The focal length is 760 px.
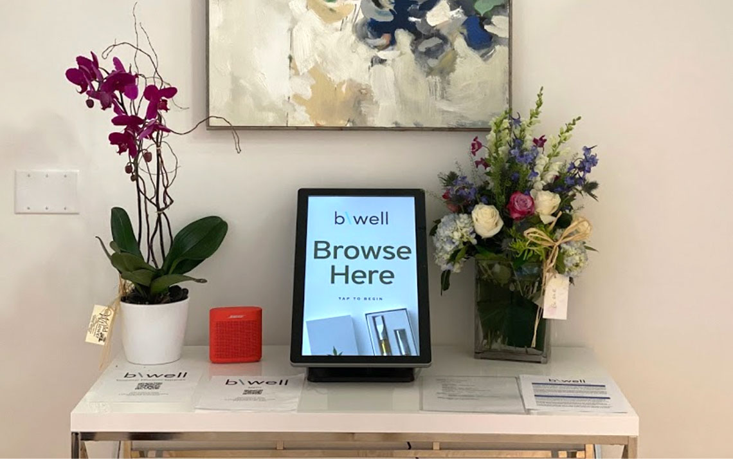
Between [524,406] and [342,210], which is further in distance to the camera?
[342,210]

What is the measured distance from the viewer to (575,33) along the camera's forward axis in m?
1.77

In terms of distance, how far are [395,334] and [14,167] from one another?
3.20 ft

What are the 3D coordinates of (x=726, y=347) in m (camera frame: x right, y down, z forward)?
(0.85, 0.28, 1.80)

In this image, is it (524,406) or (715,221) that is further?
(715,221)

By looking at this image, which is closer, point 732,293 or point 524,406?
point 524,406

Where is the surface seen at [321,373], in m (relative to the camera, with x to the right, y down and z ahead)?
(-0.09, 0.29, 1.56)

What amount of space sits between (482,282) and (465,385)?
0.84 ft

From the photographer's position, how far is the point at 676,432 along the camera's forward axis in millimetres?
1822

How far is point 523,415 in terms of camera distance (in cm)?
138

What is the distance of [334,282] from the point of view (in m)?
1.64

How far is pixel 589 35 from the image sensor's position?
1768 mm

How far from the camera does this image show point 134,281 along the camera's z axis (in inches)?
63.2

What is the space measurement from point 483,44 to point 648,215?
1.82 feet

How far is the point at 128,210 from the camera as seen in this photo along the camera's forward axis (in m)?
1.81

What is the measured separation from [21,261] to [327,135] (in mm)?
781

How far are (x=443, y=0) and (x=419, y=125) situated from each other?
0.29 meters

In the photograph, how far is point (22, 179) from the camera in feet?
5.85

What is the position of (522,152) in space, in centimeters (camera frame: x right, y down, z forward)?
(33, -16, 162)

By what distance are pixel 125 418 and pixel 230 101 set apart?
2.45ft

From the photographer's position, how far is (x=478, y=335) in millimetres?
1709
